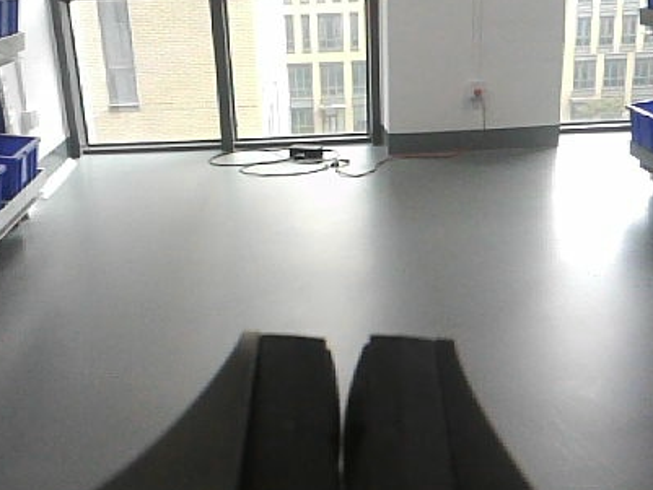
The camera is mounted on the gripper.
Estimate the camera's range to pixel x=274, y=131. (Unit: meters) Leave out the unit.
4.31
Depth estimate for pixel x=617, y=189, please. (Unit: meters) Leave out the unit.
3.25
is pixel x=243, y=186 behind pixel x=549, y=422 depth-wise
yes
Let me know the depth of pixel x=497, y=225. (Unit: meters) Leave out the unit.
2.91
